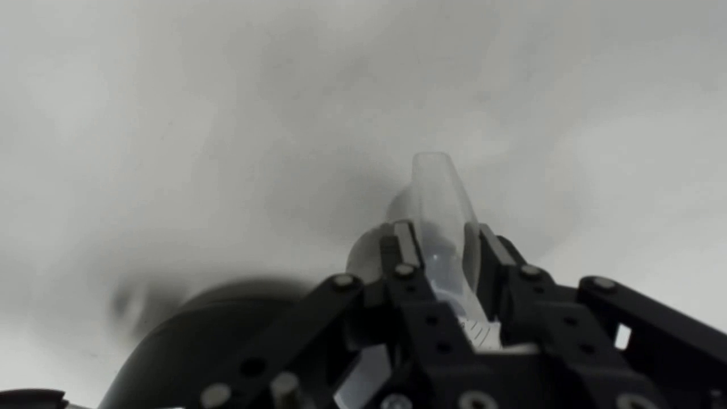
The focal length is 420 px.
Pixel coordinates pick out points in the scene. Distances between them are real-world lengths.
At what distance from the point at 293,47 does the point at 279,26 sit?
12mm

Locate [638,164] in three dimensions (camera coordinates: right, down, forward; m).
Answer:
(0.170, -0.025, 0.258)

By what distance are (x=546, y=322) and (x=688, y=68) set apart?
210mm

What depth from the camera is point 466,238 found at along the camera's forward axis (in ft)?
0.55

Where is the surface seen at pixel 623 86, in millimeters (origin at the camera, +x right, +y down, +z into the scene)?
(145, -66, 231)

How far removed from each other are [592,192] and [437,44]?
142 millimetres

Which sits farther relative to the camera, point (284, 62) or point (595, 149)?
point (595, 149)

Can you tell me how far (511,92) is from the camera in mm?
234

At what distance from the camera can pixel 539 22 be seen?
0.702 ft

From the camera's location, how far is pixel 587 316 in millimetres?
100

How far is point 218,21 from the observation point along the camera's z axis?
21.8cm

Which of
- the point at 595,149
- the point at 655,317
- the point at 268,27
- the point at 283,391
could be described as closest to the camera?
the point at 283,391

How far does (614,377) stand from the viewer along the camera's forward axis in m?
0.08

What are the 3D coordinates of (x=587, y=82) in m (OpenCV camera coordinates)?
(0.124, -0.068, 0.231)

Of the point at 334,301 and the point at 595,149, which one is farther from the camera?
the point at 595,149

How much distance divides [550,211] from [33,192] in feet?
1.15

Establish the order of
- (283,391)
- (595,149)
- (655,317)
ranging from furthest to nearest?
(595,149) > (655,317) > (283,391)

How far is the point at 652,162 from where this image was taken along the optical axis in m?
0.26

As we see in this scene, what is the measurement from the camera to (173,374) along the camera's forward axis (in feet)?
0.84

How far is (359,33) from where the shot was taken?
8.63 inches

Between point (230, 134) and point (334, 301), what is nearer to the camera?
point (334, 301)

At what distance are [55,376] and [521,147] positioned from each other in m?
0.47
